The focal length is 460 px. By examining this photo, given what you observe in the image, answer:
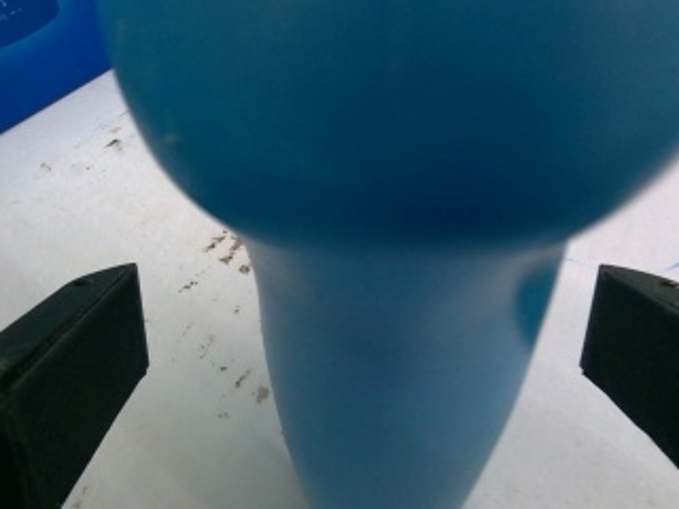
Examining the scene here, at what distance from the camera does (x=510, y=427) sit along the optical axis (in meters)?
0.157

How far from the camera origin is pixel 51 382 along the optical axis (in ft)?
0.205

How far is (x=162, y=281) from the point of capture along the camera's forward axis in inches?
8.09

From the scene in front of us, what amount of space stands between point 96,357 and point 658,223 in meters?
0.229

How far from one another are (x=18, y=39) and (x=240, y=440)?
28.6cm

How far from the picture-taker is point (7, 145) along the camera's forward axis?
0.283m

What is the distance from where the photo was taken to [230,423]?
0.535ft

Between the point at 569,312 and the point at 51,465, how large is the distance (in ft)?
0.583

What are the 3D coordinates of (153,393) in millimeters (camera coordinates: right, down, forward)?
(-71, 53, 172)

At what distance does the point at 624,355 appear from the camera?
0.086 meters

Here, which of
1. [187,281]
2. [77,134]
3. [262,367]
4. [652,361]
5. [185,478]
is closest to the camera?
[652,361]

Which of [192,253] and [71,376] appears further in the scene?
[192,253]

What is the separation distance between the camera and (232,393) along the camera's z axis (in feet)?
0.559

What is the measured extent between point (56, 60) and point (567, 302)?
1.115 ft

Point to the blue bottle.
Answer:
(402, 319)

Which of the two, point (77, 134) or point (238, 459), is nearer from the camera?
point (238, 459)

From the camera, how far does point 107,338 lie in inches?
3.00

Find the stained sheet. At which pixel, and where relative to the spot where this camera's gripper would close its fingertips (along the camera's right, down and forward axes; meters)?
(85,202), offset (-0.141, -0.035, 0.130)

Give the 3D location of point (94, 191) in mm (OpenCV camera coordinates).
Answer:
(-136, -35, 248)
